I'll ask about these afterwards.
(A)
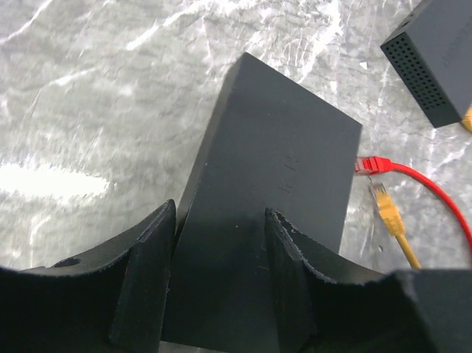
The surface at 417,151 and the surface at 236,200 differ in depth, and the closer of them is the surface at 236,200.
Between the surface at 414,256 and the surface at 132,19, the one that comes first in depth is the surface at 132,19.
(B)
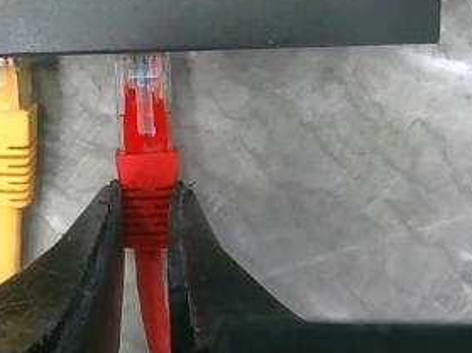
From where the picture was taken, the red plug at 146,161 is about one hundred forty-one millimetres away.
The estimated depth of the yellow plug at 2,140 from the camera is one hundred thirty-four millimetres.
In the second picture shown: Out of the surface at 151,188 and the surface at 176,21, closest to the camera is the surface at 176,21.
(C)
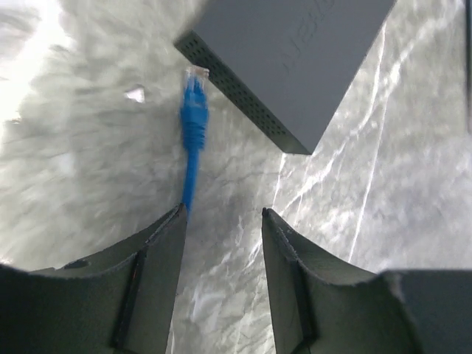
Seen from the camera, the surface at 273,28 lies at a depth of one hundred fifty-one millimetres.
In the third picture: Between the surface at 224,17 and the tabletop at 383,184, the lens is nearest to the surface at 224,17.
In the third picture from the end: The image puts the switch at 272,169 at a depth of one hundred sixty-six millimetres.
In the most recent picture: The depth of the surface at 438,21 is two hundred eighty-eight millimetres.
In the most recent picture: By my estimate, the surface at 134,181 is one hundred forty-seven millimetres from the camera.
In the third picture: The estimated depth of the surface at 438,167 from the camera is three hundred twenty-nine millimetres.
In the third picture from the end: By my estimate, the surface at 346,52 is two hundred forty-five millimetres from the camera.
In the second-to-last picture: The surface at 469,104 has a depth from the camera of one hundred fifty-five millimetres.
